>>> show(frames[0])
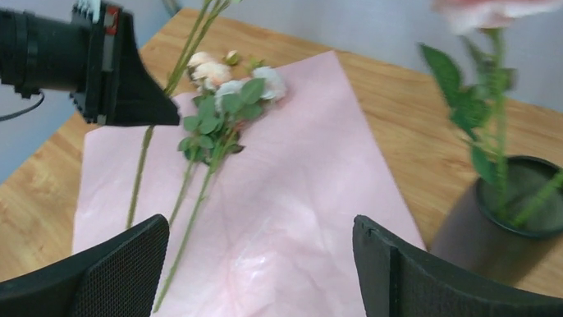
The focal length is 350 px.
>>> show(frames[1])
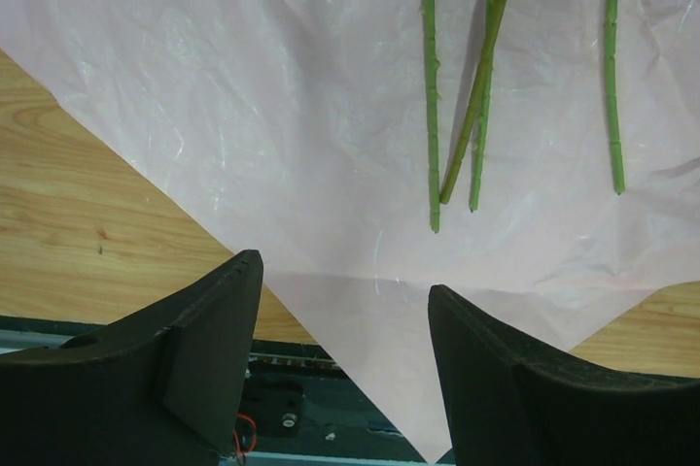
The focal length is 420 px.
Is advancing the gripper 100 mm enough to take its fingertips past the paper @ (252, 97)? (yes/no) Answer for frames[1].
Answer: No.
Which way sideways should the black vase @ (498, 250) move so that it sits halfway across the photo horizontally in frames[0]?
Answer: Left.
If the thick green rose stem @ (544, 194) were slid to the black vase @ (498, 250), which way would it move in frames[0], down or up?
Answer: Down.
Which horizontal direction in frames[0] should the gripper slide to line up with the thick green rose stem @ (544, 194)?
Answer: Right.
